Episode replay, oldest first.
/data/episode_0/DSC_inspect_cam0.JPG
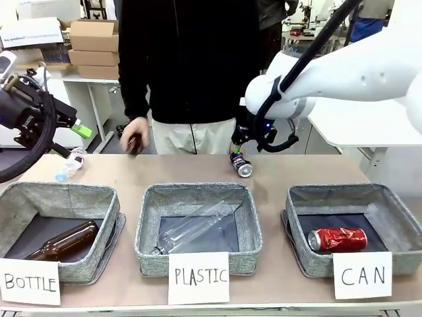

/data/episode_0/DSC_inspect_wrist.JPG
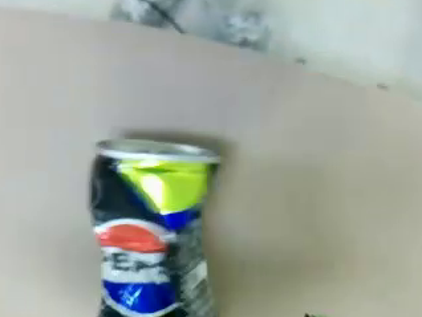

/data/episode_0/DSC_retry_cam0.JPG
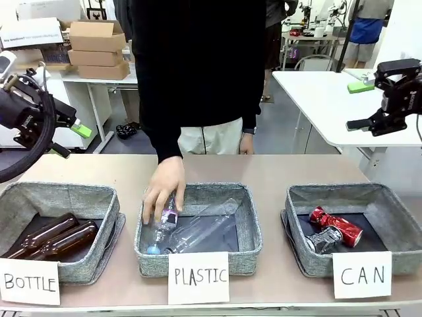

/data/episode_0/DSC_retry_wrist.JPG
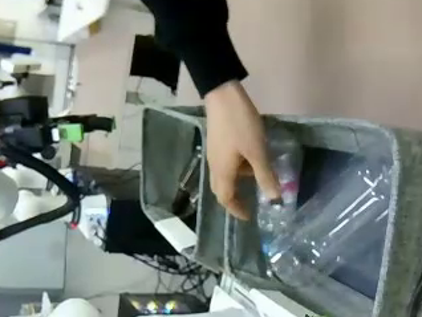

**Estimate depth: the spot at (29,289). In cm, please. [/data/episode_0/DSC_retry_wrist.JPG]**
462.5

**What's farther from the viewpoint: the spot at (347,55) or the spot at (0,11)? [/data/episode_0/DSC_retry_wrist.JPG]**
spot at (0,11)

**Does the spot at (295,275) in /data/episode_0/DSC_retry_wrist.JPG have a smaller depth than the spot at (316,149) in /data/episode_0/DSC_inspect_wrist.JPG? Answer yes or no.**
No

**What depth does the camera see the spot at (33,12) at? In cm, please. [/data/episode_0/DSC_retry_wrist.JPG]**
486.4

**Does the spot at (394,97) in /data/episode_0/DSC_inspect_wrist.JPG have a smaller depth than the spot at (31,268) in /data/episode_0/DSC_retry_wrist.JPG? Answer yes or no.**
Yes

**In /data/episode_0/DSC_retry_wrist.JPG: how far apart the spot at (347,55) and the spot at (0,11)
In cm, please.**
493.9

